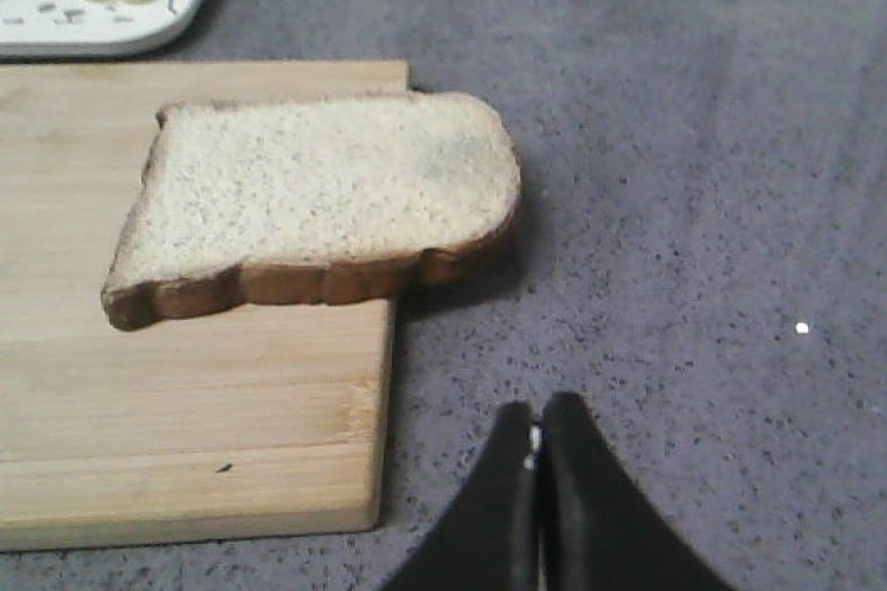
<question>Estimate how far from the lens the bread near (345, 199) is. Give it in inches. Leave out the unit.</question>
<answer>11.7</answer>
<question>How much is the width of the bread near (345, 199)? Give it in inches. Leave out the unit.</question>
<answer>5.4</answer>
